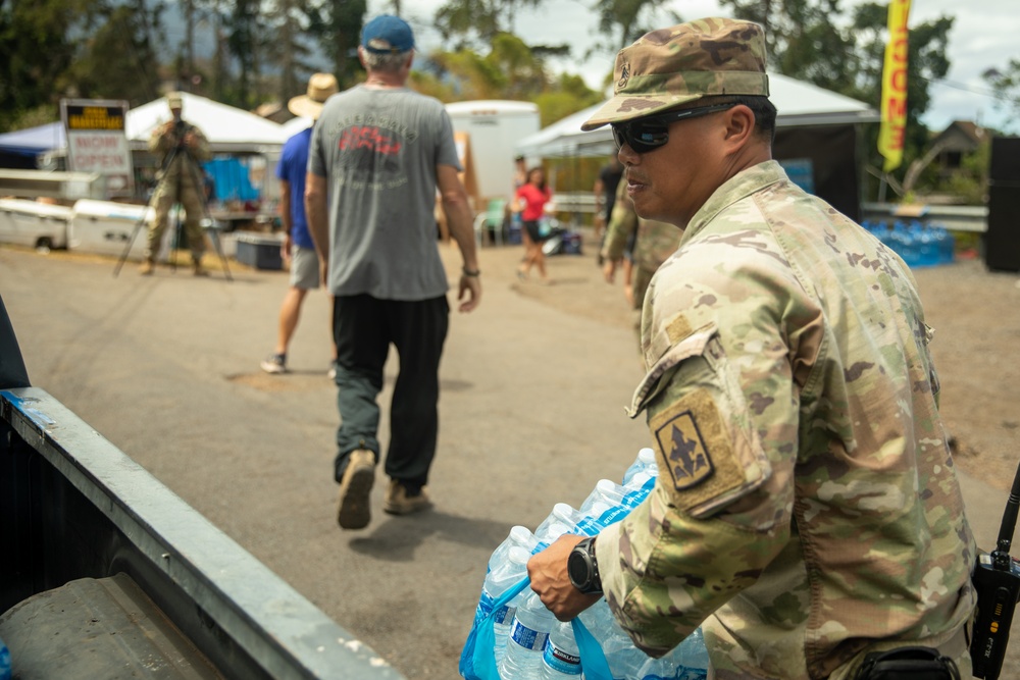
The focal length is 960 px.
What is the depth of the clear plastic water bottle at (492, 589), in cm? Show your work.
Edges: (527, 546), (497, 666)
Actual size ≈ 26.7 cm
Size in pixels = √((527 - 497)² + (666 - 546)²) = 124 px
Distance from the camera = focal length × actual size / size in pixels = 960 × 26.7 / 124 = 206.7 cm
